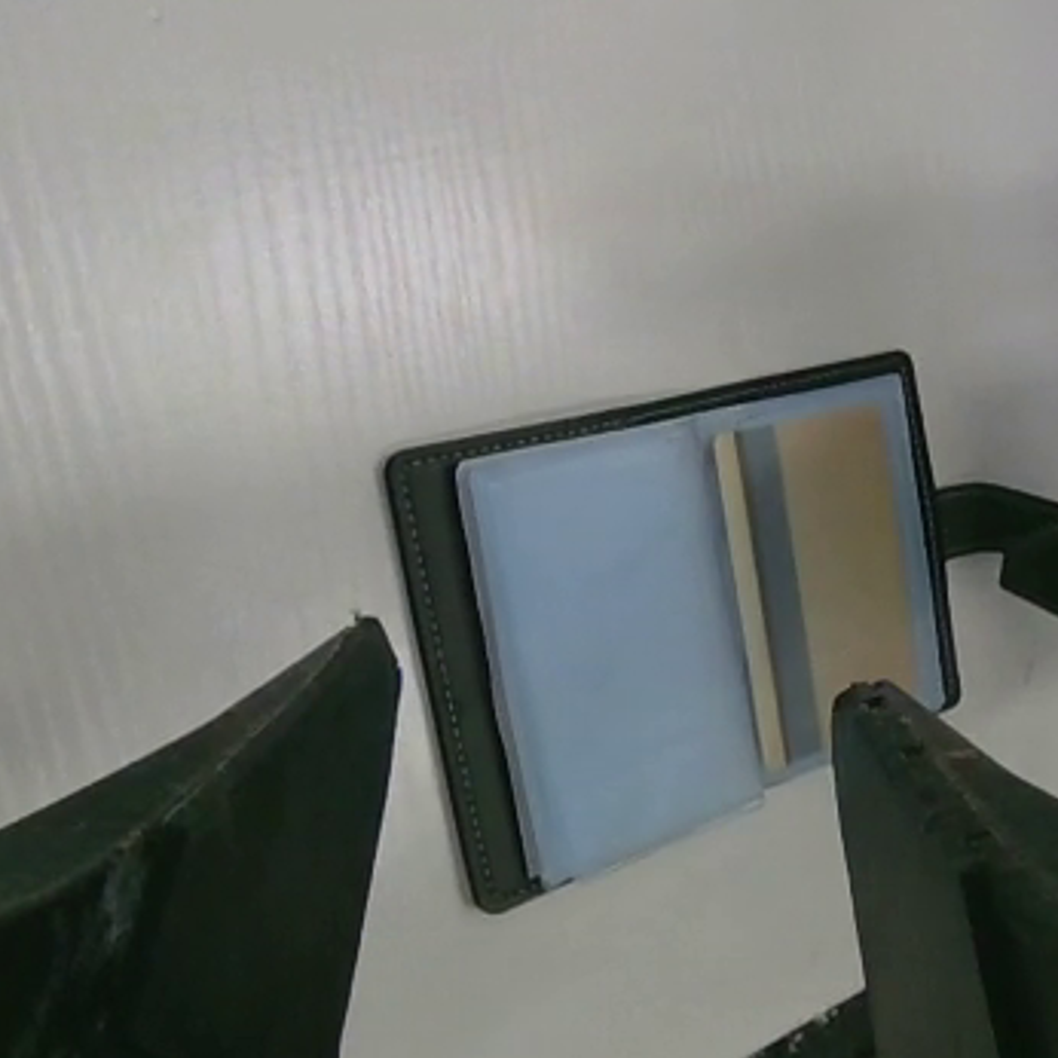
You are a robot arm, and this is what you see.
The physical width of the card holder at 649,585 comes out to 10.1 cm.
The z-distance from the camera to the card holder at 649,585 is 27.8 cm.
